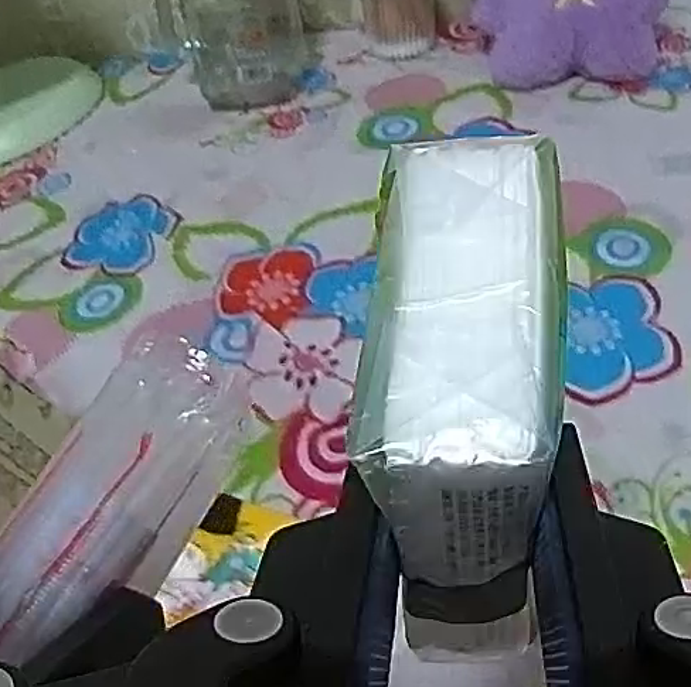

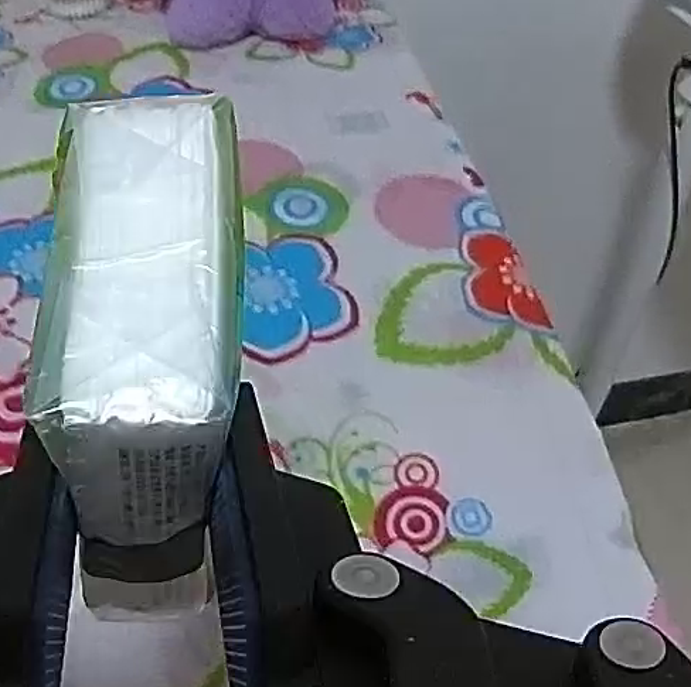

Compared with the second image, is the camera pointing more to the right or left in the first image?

left

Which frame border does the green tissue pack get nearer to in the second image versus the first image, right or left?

left

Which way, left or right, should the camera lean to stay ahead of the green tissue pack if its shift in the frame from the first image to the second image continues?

left

